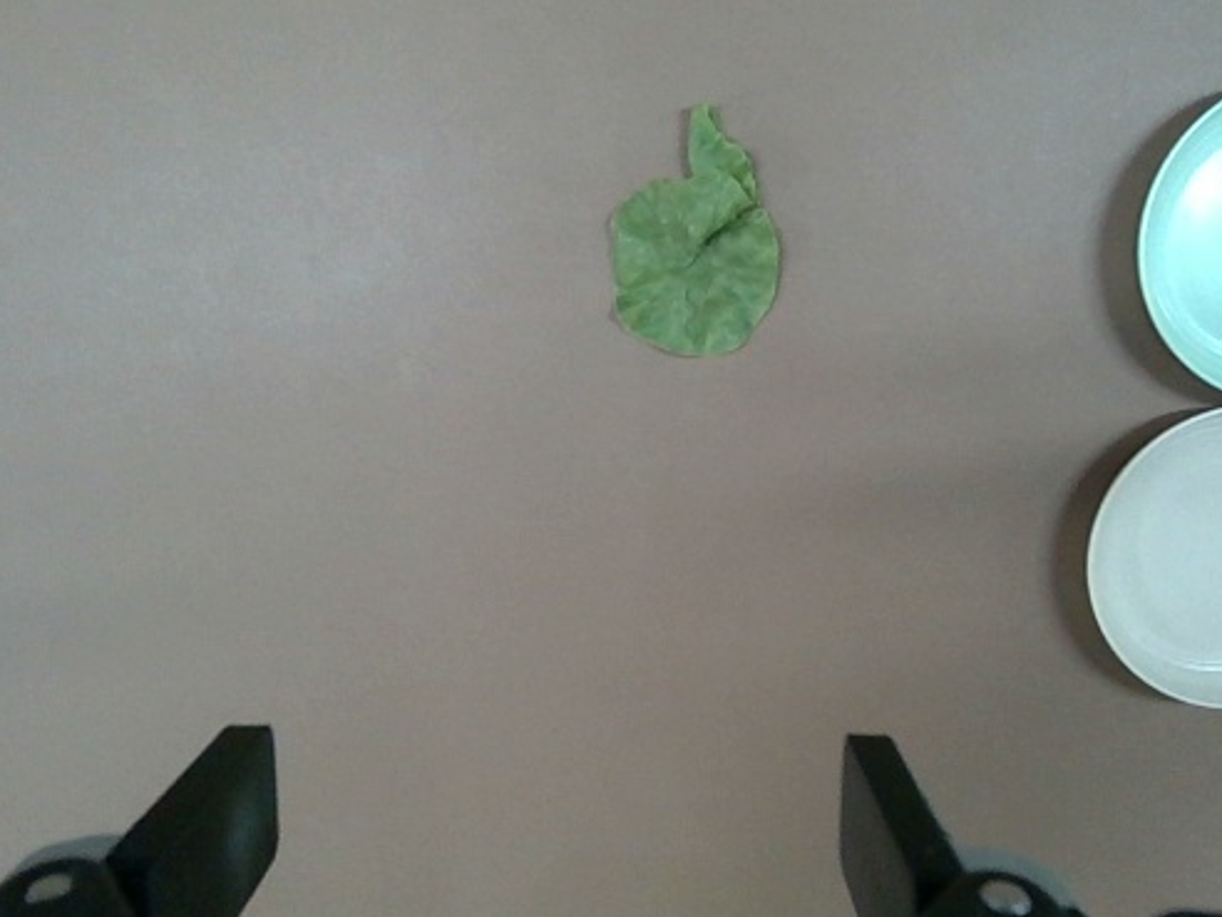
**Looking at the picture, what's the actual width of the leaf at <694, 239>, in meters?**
about 0.106 m

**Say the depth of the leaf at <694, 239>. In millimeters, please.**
about 586 mm

